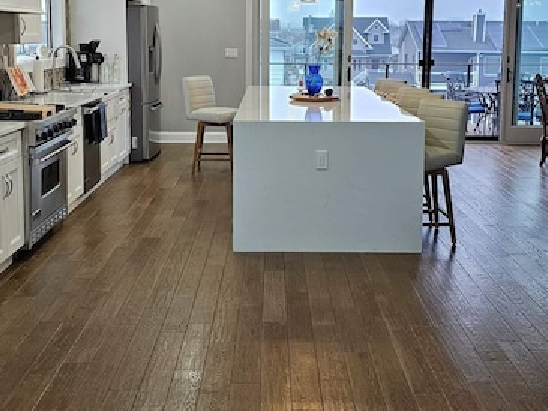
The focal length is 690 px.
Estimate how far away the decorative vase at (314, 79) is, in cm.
600.4
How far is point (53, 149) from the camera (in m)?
4.594
